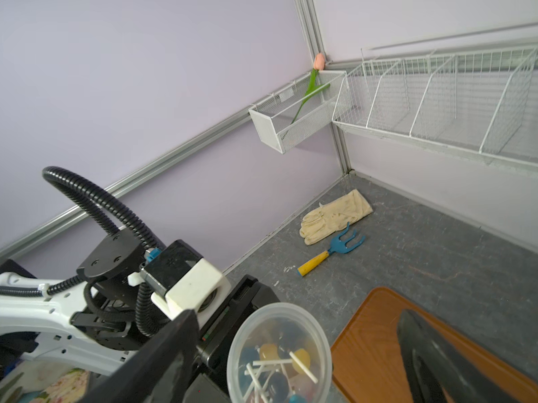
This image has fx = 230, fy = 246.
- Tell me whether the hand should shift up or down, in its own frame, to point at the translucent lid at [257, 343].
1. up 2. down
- 2. down
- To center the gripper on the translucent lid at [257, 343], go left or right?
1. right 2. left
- 2. left
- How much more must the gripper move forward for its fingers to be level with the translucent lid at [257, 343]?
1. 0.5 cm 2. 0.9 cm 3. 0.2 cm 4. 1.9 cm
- 4. 1.9 cm
